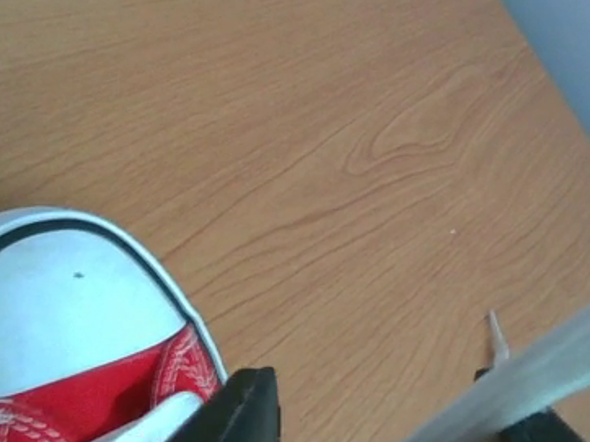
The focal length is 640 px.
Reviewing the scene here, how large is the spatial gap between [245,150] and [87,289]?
5.22 inches

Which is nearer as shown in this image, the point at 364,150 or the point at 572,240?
the point at 364,150

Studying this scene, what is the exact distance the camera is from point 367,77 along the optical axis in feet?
1.251

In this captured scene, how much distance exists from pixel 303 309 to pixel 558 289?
0.223 metres

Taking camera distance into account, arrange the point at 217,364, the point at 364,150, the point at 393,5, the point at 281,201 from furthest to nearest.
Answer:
the point at 393,5
the point at 364,150
the point at 281,201
the point at 217,364

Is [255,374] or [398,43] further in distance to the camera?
[398,43]

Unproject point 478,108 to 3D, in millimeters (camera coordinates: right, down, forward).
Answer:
(135, -82, 453)

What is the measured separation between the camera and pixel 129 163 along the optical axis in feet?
0.848

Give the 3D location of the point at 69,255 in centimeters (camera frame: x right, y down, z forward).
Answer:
(-6.0, 0.9, 18.0)

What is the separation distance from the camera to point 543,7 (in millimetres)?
599

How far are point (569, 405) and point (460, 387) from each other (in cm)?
10.2

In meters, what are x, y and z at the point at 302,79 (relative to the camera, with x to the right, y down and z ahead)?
(0.004, -0.077, 0.343)

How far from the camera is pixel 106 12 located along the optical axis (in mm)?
281

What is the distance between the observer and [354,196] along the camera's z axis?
0.332 meters

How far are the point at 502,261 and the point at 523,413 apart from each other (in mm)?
335

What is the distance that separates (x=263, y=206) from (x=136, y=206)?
61 mm

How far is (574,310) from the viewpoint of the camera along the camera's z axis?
0.425m

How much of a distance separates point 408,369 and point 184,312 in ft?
0.462

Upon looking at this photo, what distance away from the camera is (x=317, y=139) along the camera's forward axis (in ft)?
1.089

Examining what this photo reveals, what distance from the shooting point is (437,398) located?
0.310 meters

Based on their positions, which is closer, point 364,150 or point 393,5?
point 364,150

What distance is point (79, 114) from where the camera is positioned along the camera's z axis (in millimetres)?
253

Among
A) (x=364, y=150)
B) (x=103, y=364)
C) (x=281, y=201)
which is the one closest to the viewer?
(x=103, y=364)
